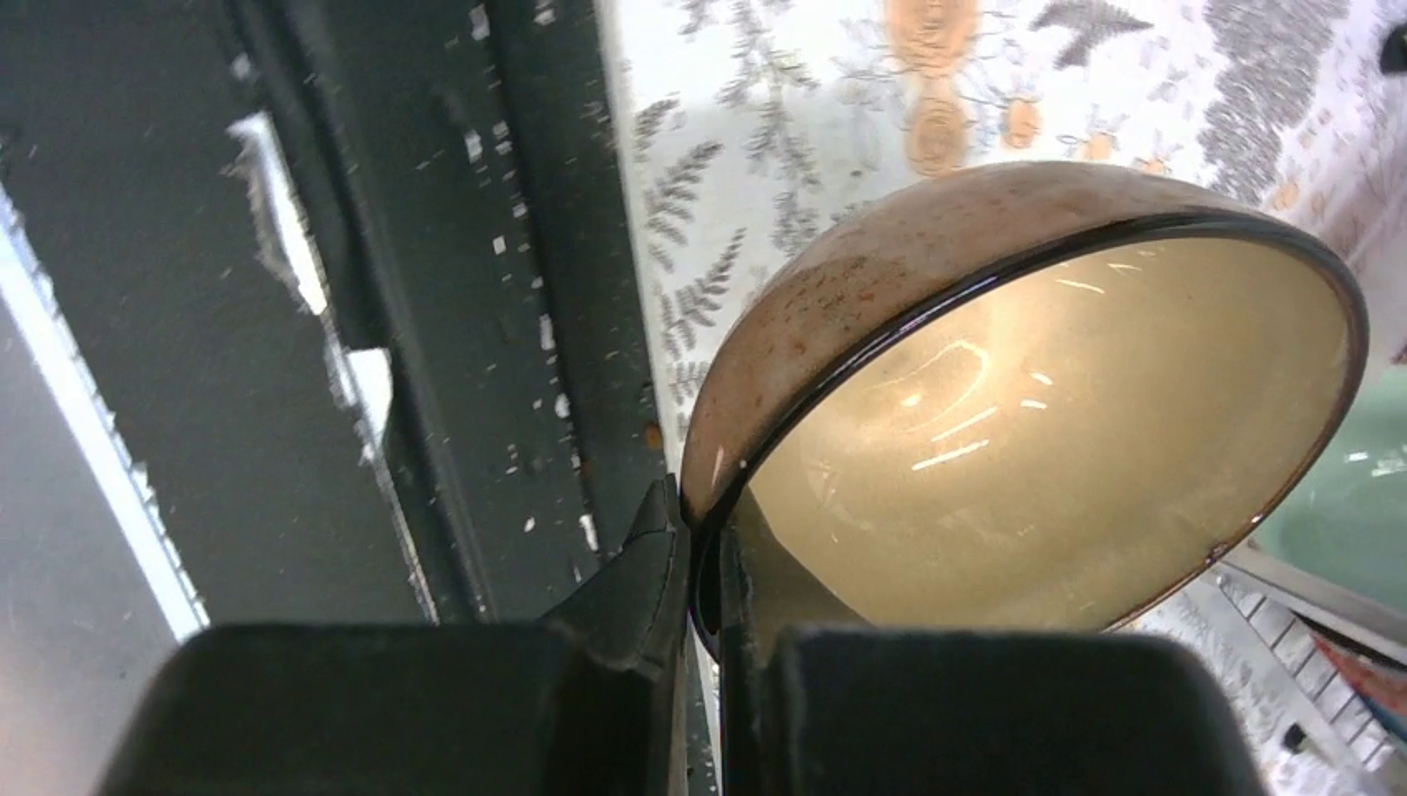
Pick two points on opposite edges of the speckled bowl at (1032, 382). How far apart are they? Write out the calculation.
Physical size ≈ 12.2 cm
Edges: (700, 397), (1352, 395)
Size in the image = √((1352 − 700)² + (397 − 395)²) = 652 px
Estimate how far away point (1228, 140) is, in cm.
31.8
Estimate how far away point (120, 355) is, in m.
0.18
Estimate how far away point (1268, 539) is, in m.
0.31
